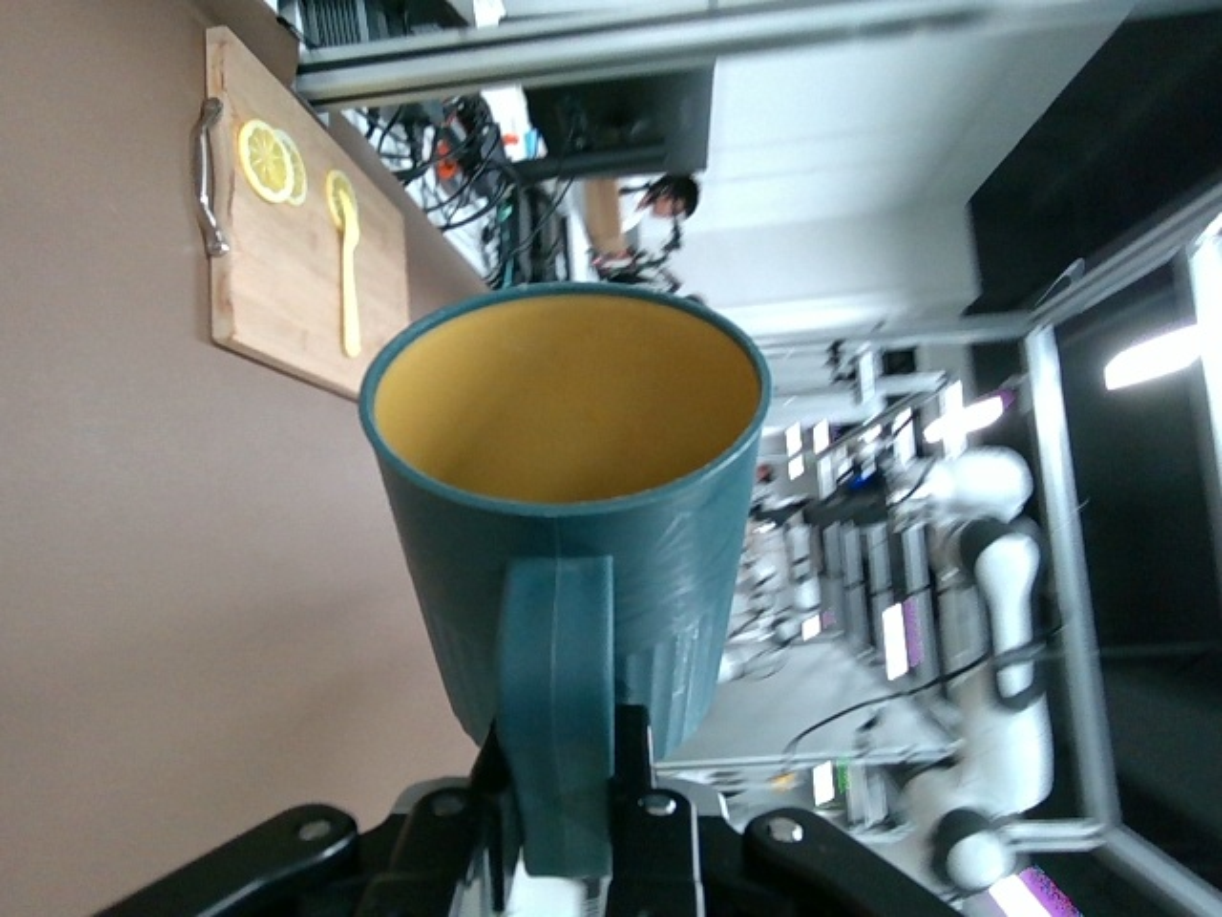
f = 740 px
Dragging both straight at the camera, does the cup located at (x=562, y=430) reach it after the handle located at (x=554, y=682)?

Yes

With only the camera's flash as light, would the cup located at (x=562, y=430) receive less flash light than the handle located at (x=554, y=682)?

Yes

